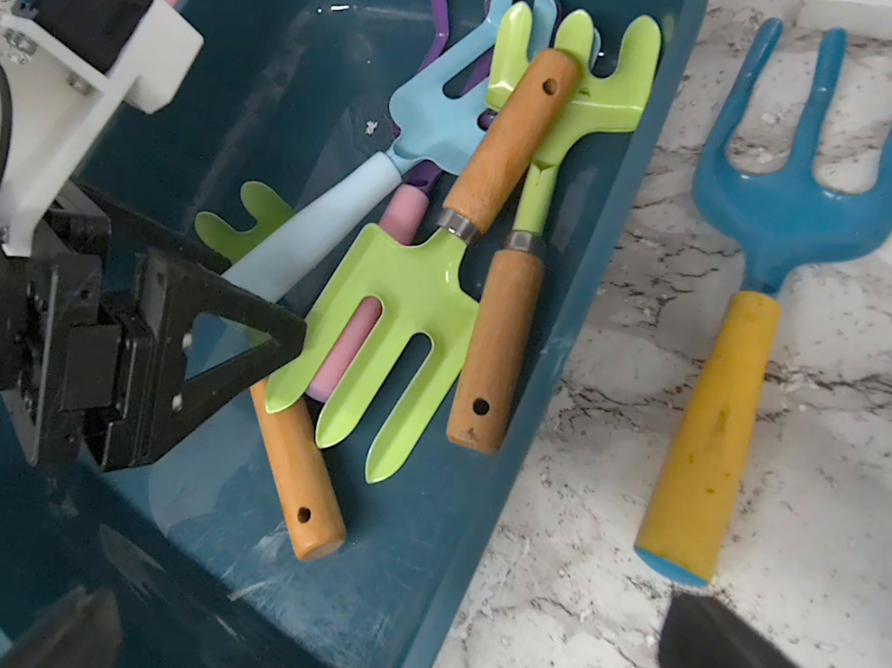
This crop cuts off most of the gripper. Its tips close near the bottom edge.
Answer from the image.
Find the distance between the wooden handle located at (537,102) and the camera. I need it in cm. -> ~25.0 cm
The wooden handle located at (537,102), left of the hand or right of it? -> right
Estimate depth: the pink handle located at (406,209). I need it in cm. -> ~26.1 cm
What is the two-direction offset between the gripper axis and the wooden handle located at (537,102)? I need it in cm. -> right: 6.7 cm and up: 4.4 cm
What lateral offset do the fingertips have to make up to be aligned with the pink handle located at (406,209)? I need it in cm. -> right: 1.3 cm
